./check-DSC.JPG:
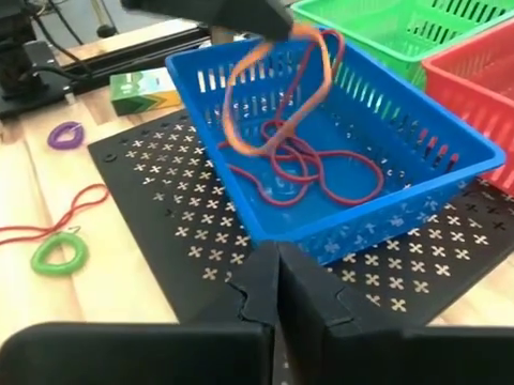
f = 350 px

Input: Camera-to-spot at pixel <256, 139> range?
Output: 9.4 inches
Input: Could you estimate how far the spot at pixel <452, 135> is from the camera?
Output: 6.4 inches
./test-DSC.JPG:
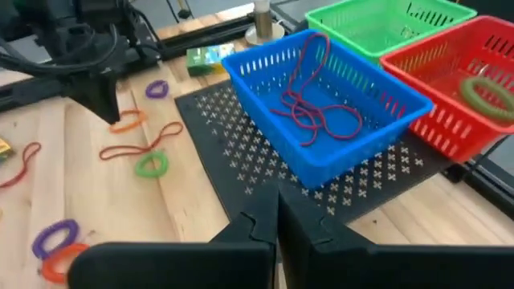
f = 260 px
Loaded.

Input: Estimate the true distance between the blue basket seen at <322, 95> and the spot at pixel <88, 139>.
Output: 16.5 inches
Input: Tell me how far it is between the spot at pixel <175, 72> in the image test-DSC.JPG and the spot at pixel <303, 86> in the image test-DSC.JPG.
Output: 15.5 inches
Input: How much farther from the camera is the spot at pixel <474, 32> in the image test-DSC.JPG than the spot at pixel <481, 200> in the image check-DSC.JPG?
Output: 2.9 inches
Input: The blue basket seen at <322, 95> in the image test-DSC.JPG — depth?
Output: 11.3 inches
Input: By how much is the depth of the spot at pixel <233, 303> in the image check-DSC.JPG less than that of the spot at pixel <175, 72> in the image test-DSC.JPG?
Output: 20.6 inches
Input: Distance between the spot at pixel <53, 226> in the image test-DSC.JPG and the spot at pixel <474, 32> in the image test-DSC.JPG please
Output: 22.4 inches
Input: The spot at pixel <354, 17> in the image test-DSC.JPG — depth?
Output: 13.2 inches
